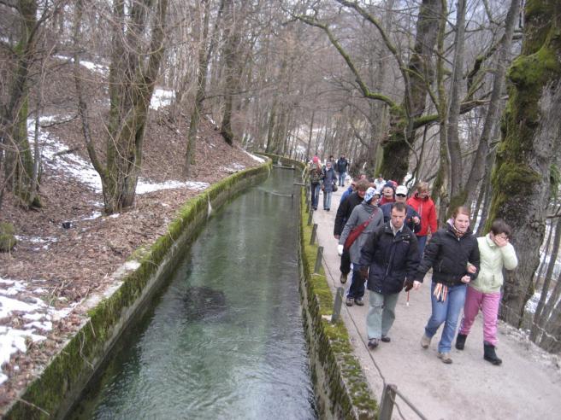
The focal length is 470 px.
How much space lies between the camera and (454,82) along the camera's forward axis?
361 inches

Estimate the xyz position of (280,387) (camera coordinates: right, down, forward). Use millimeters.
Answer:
(-6, 2448, 6418)

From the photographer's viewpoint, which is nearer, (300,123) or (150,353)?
(150,353)

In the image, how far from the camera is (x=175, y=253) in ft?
37.5

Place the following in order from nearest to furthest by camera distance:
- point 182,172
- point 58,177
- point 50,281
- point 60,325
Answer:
1. point 60,325
2. point 50,281
3. point 58,177
4. point 182,172

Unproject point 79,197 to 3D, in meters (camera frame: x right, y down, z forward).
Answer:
(-5.98, -0.37, 13.81)

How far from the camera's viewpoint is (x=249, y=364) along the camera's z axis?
693 cm

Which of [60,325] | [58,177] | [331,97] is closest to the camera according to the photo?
[60,325]

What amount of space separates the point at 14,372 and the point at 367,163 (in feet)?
79.2

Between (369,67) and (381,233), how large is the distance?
19186mm

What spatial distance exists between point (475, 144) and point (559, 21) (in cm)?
1216

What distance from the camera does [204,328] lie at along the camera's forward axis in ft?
26.1

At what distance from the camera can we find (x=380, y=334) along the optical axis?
5.74 m

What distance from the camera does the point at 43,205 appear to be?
1189 centimetres

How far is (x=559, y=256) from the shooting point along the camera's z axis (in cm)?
2311

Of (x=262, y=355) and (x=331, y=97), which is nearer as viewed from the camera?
(x=262, y=355)

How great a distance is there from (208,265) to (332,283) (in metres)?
4.01

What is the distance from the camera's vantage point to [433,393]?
190 inches

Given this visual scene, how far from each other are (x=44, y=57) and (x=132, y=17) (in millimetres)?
2782

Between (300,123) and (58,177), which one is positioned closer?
(58,177)

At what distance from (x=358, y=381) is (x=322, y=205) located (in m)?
13.4

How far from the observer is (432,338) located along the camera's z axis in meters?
6.19

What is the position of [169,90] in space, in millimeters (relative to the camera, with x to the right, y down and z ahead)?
(-1932, -2097, 8115)
